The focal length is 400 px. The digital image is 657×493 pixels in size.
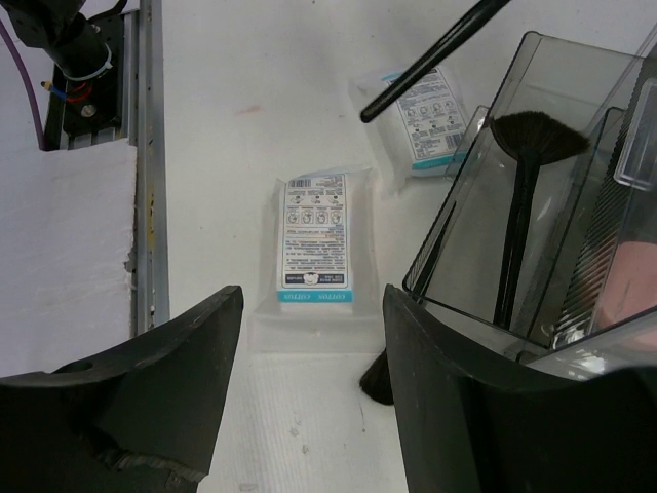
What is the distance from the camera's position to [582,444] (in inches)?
1.57

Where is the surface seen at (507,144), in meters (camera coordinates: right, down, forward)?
(0.145, -0.088, 0.323)

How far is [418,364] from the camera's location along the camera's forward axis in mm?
95

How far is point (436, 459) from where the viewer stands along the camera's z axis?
0.08 meters

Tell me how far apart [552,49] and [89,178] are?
18.68 inches

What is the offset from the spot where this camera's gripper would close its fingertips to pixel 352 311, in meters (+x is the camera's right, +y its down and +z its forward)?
(0.026, 0.032, 0.183)

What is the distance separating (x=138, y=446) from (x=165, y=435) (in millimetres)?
12

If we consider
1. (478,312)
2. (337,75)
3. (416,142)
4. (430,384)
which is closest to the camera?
(430,384)

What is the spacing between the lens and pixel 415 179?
396 mm

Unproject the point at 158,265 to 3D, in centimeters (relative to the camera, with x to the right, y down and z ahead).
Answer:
(-16.9, 1.3, 39.8)

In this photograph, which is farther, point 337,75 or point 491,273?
point 337,75

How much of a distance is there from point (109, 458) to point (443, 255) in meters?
0.33

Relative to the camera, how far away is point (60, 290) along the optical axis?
398 millimetres

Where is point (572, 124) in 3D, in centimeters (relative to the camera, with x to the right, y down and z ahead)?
(20.5, -10.8, 33.5)

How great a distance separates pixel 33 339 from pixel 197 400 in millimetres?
377

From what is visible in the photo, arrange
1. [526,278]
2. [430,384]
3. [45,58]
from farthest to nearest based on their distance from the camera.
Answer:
[45,58] → [526,278] → [430,384]

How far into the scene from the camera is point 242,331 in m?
0.36

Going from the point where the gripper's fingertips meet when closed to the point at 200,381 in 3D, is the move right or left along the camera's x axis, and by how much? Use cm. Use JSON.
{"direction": "left", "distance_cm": 2.7}

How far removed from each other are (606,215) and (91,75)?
1.848 feet

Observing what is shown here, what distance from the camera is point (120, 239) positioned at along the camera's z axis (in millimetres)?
411

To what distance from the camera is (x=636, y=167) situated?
0.662 feet

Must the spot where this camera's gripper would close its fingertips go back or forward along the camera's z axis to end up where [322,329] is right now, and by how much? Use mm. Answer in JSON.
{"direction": "forward", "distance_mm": 193}

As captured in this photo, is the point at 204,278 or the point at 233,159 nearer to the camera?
the point at 204,278

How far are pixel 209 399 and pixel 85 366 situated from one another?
4.3cm

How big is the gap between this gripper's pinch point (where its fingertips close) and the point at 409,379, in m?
0.05

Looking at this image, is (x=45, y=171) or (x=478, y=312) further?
(x=45, y=171)

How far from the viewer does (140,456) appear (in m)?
0.07
